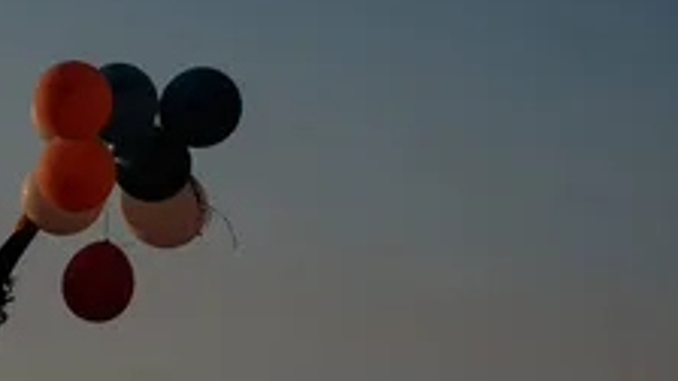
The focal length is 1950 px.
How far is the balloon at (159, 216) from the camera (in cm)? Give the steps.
Edges: (120, 211), (210, 211)
Real size ≈ 35.8 cm
Size in the image = 210 - 120 = 90 px
Distance from the camera = focal length · real size / size in the image = 1950 · 35.8 / 90 = 775.7 cm
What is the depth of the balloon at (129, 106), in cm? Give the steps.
Edges: (123, 62), (123, 148)
Real size ≈ 32.7 cm
Size in the image = 148 - 62 = 86 px
Distance from the camera = focal length · real size / size in the image = 1950 · 32.7 / 86 = 741.5 cm
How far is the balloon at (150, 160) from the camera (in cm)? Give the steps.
Edges: (116, 166), (192, 166)
Real size ≈ 29.1 cm
Size in the image = 192 - 116 = 76 px
Distance from the camera = focal length · real size / size in the image = 1950 · 29.1 / 76 = 746.6 cm
